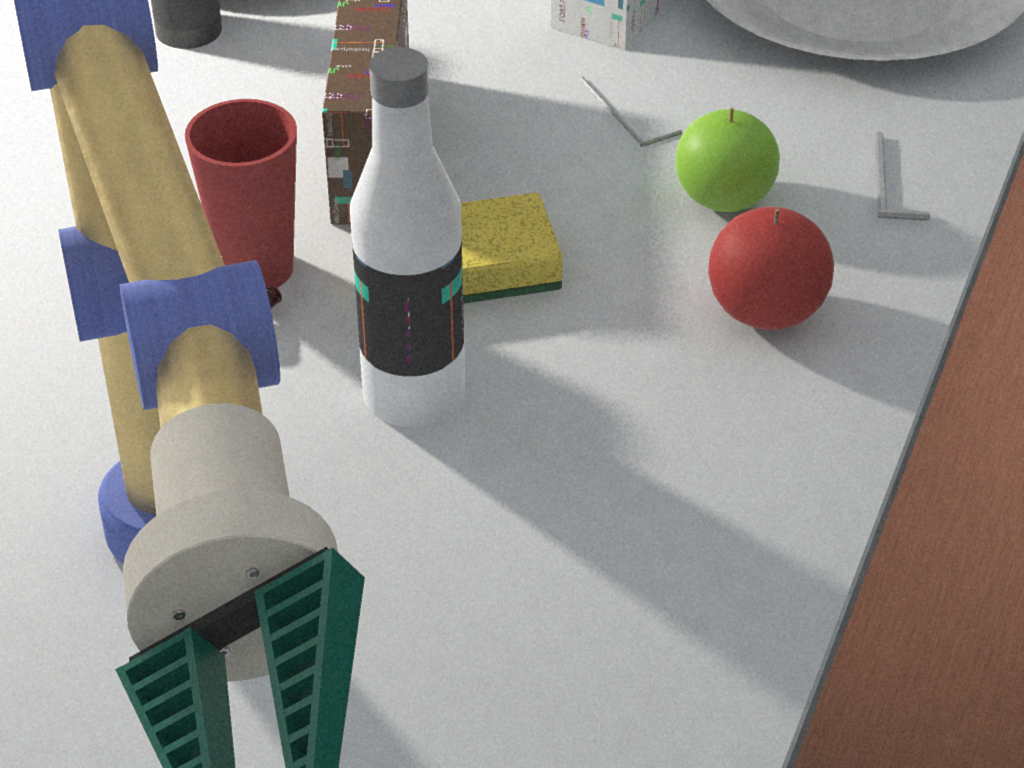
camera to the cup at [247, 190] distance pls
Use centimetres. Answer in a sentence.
The cup at [247, 190] lies at roughly 123.9 centimetres from the camera.
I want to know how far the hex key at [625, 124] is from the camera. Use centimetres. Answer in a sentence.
From the look of it, the hex key at [625, 124] is 142.4 centimetres from the camera.
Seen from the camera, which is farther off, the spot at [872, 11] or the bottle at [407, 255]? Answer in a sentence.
Of the two, the spot at [872, 11] and the bottle at [407, 255], the farther is the spot at [872, 11].
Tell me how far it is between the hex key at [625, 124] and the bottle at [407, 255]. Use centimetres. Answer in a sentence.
The hex key at [625, 124] and the bottle at [407, 255] sit about 33.9 centimetres from each other.
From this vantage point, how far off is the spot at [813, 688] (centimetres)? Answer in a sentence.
The estimated depth of the spot at [813, 688] from the camera is 108.1 centimetres.
